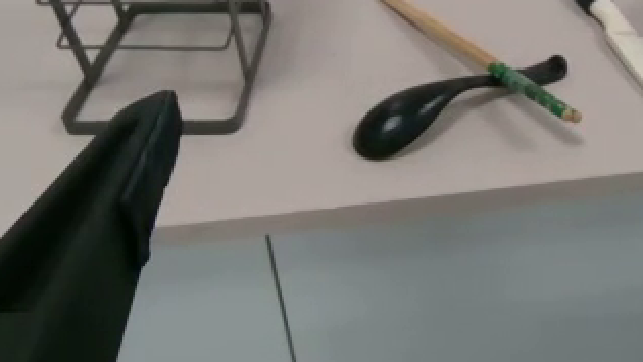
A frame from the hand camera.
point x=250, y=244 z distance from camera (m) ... 0.419
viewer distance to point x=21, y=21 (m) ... 0.574
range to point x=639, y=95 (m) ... 0.435
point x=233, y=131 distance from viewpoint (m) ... 0.443
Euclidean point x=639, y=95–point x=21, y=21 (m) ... 0.491
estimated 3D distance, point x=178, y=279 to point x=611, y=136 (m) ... 0.291
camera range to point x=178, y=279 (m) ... 0.441
